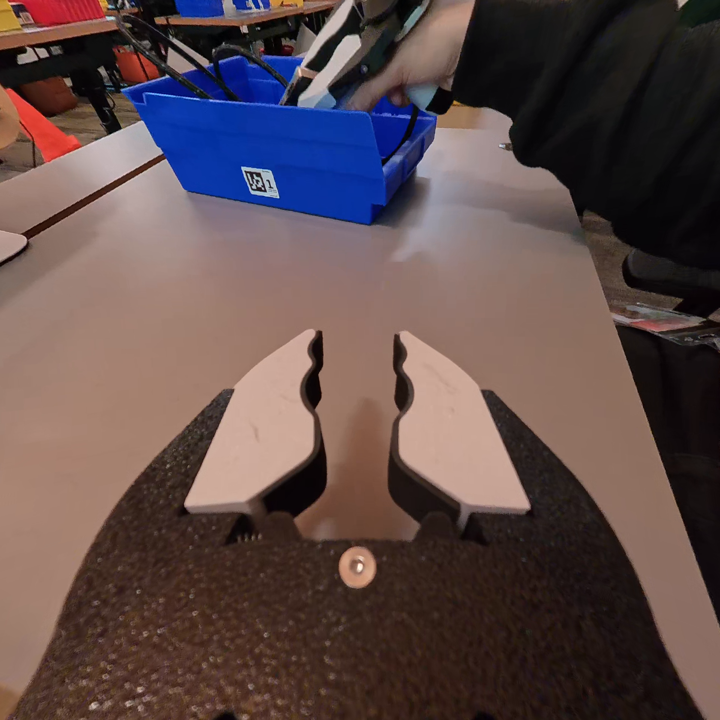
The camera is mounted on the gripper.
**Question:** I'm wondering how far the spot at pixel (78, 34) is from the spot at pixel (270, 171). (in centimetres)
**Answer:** Looks like 193.2cm.

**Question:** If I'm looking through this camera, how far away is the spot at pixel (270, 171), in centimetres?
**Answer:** Its depth is about 32.4cm.

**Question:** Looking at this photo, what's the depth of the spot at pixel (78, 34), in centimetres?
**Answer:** Somewhere near 131.4cm.

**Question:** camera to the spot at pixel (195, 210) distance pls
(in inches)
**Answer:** Close to 14.4in.

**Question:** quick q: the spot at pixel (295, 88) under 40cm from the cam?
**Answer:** Yes.

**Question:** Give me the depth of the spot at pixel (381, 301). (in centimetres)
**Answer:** About 25.9cm from the camera.

